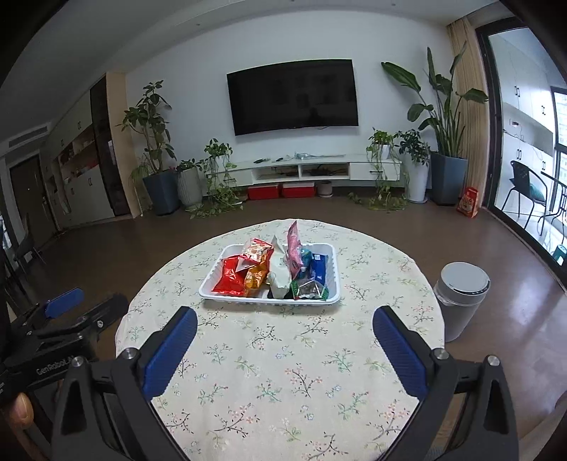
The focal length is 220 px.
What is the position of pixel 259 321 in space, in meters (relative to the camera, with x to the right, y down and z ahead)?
(-0.043, 0.132, 0.362)

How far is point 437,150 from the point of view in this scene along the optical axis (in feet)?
6.051

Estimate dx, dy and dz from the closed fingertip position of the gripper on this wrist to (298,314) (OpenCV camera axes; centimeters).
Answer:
(2.4, 8.5, 24.2)

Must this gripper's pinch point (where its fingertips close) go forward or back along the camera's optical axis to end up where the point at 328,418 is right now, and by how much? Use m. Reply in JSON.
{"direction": "forward", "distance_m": 0.079}

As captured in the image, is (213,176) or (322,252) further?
(213,176)

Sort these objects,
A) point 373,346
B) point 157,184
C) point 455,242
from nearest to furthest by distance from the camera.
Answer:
point 373,346
point 455,242
point 157,184

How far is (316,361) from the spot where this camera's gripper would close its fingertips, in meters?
0.212

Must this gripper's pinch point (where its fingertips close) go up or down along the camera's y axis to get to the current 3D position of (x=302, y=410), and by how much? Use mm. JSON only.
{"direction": "down", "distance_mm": 177}

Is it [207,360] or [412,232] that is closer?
[207,360]

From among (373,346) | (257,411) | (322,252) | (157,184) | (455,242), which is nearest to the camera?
(257,411)

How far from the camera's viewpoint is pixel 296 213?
1935mm

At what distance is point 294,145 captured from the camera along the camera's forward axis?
2.171 metres

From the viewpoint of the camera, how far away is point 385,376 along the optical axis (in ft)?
0.812

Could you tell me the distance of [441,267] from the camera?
1135 millimetres

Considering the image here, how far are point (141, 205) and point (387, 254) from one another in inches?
125.04

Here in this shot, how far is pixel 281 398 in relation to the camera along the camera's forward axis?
0.240 meters

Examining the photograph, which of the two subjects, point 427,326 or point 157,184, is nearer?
point 427,326

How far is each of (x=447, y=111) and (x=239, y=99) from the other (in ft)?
7.382

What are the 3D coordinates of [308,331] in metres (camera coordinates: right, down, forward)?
(0.039, 0.141, 0.337)

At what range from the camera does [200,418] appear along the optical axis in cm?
20.8

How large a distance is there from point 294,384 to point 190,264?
0.386 meters

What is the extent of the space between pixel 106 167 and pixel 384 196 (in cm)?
367.2

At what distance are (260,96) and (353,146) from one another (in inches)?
44.39

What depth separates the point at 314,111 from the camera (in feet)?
6.259

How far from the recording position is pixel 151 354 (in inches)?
2.54

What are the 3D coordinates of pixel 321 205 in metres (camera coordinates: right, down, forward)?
(0.351, -0.383, 2.019)

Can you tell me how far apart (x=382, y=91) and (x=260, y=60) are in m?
1.318
